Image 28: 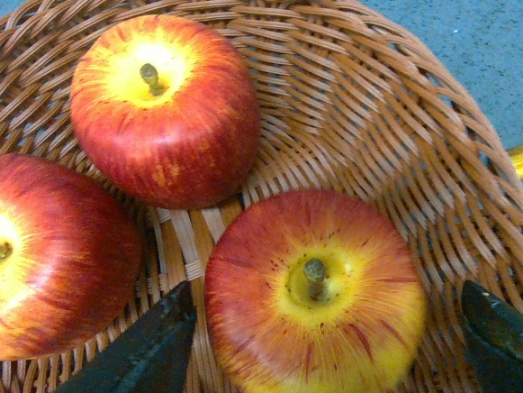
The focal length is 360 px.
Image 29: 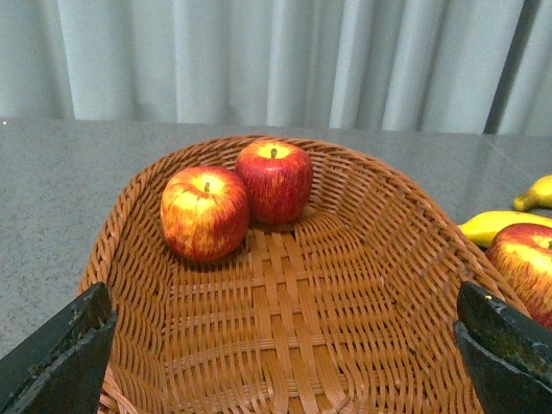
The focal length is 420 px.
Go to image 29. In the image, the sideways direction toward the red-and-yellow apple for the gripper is right.
